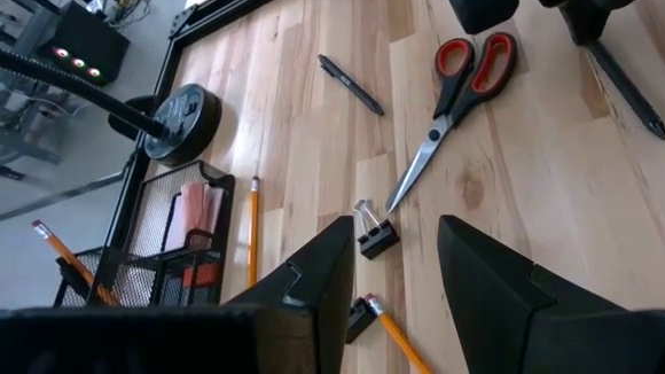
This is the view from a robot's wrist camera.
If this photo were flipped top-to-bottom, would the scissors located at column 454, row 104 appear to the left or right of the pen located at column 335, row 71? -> right
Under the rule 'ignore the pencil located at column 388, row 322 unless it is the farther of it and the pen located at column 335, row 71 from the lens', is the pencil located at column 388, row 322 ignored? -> yes
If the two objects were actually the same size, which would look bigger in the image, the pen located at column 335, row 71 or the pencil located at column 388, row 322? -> the pencil
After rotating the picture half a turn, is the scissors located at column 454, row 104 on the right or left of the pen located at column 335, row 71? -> left
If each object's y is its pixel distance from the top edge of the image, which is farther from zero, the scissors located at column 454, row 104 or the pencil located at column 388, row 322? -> the pencil
